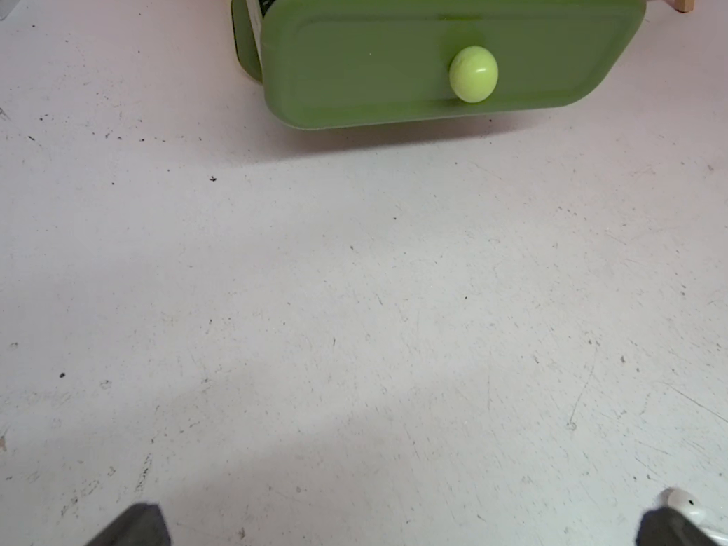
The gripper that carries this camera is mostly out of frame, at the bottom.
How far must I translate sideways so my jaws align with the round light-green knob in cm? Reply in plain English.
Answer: For the fingers to line up with the round light-green knob, the hand should shift 2.9 centimetres to the right.
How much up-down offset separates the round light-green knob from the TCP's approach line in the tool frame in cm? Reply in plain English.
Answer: The TCP, moving up or down in the tool frame to center on the round light-green knob, needs to go 6.5 centimetres up.
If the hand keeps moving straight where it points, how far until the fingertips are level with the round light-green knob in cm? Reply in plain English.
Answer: The fingertips would come level with the round light-green knob after a forward move of 17.6 centimetres.
